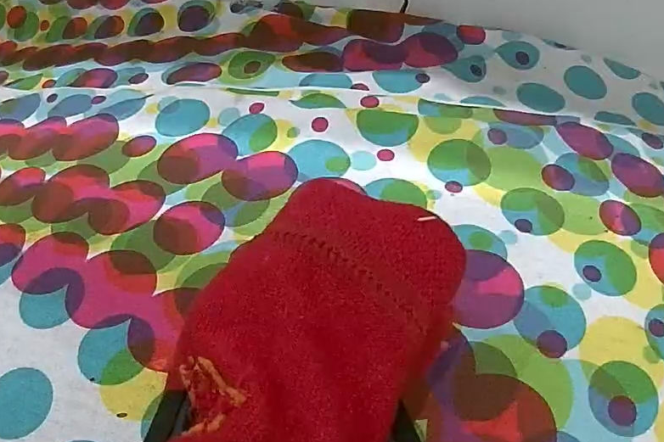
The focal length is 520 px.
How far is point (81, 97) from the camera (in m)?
0.25
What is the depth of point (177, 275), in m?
0.17
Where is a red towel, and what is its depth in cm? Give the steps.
Position in the image: (301, 349)
Edge pixels: (174, 359), (388, 432)
Apparent span = sqrt((388 - 174)**2 + (432 - 359)**2) = 226 px
Actual span ~ 4.4 cm
Depth = focal length * actual span / apparent span = 520 * 4.4 / 226 = 10.1 cm
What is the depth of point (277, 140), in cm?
20.5
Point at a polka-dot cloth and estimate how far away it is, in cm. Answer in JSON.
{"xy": [41, 168], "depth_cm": 21.3}
